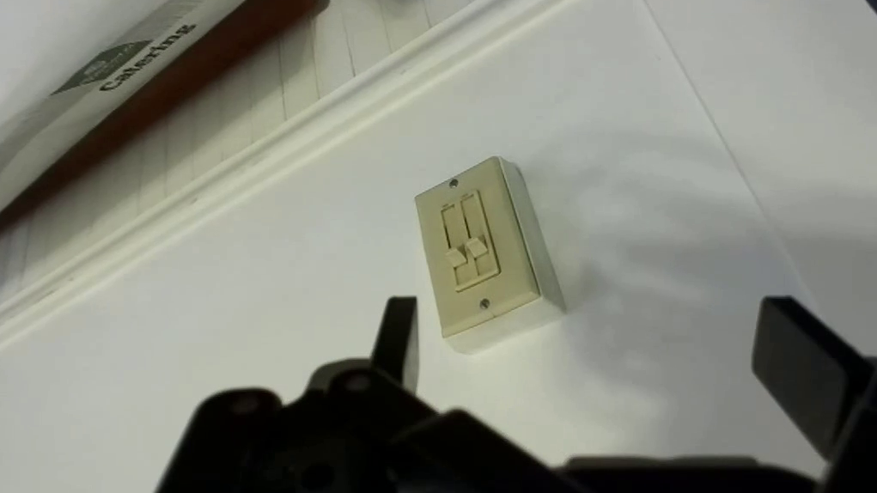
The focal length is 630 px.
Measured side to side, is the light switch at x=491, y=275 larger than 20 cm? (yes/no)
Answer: no
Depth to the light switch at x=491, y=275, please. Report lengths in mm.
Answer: 406 mm
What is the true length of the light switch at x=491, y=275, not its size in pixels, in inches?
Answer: 4.7 in
